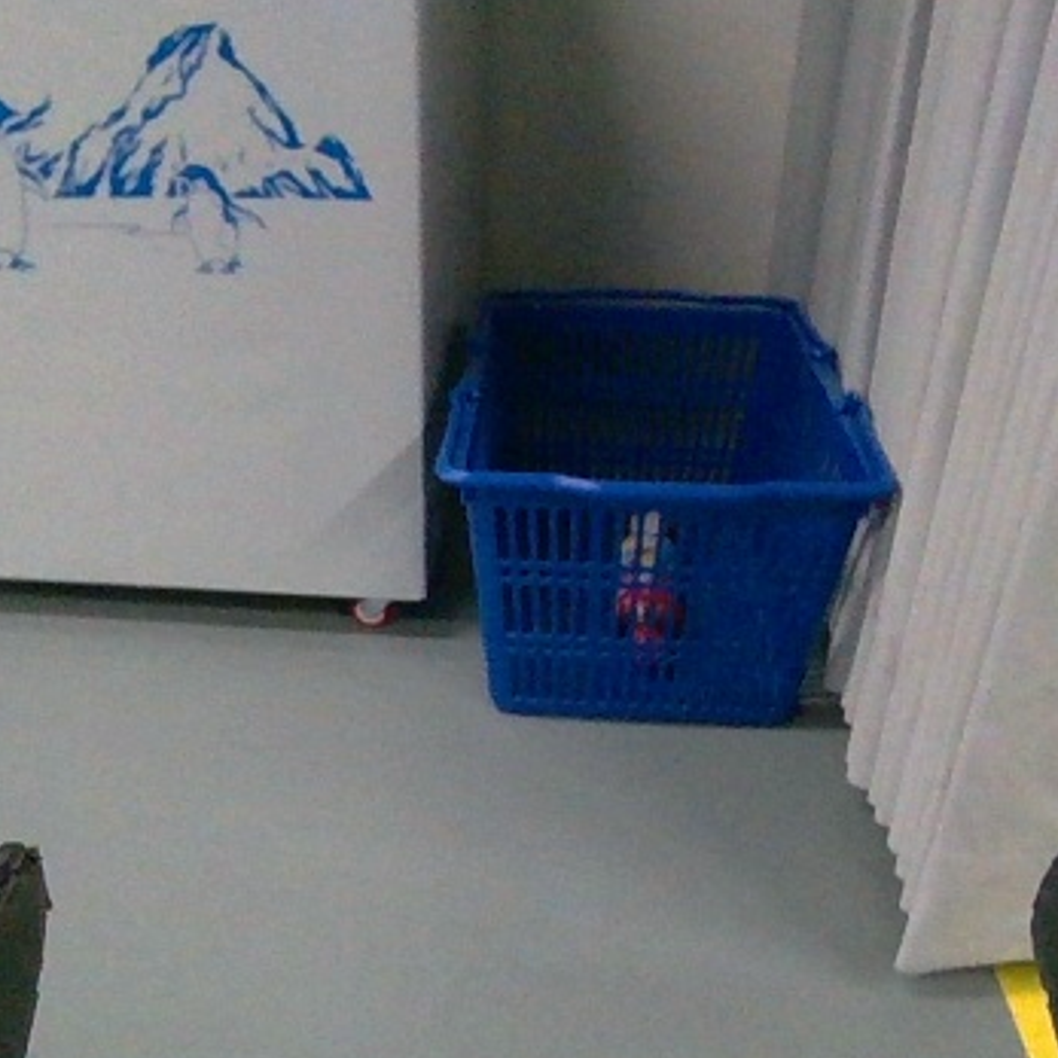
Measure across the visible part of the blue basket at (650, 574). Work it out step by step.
Physical span: about 30.0 cm
Edge pixels: (463, 496), (862, 517)
Apparent span = sqrt((862 - 463)^2 + (517 - 496)^2) = 400 px
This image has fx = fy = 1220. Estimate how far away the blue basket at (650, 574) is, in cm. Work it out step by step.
Depth = focal length * physical span / apparent span = 1220 * 30.0 / 400 = 91.5 cm
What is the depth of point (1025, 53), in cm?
66.5
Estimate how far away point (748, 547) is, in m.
0.948
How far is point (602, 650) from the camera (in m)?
1.024
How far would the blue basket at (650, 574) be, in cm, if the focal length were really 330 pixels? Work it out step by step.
Depth = focal length * physical span / apparent span = 330 * 30.0 / 400 = 24.8 cm
